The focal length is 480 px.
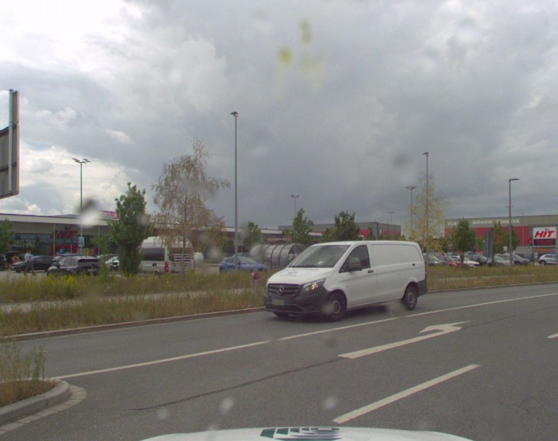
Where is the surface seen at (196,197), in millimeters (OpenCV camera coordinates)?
(-3465, -937, 20386)

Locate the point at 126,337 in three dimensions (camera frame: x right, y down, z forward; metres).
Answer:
(-2.78, 2.12, 8.80)

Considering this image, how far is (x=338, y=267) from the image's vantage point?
11416mm

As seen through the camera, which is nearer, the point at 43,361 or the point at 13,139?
the point at 43,361

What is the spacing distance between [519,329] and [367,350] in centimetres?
377

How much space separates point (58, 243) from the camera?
60293mm

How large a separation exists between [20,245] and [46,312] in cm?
5925

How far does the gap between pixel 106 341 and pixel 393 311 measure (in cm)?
719

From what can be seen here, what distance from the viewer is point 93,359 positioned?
6.92 m

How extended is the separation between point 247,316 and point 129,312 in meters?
2.78

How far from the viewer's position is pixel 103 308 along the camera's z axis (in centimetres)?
1135

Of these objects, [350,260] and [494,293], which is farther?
[494,293]

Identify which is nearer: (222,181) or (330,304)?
(330,304)

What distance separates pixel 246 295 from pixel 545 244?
4827cm

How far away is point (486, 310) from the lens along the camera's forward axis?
40.1ft

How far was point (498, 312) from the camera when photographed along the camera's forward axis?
11.7 m

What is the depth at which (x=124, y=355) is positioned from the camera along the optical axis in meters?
7.13

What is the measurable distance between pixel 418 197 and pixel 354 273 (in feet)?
76.9

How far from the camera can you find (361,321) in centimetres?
1050

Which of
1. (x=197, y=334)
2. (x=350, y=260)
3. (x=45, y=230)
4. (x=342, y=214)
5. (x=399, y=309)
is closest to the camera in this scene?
(x=197, y=334)

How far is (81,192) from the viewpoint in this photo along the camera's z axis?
151ft

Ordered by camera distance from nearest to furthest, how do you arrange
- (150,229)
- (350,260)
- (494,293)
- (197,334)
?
(197,334), (350,260), (494,293), (150,229)

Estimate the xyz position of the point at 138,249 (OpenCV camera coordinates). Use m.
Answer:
(-7.56, 1.56, 26.17)
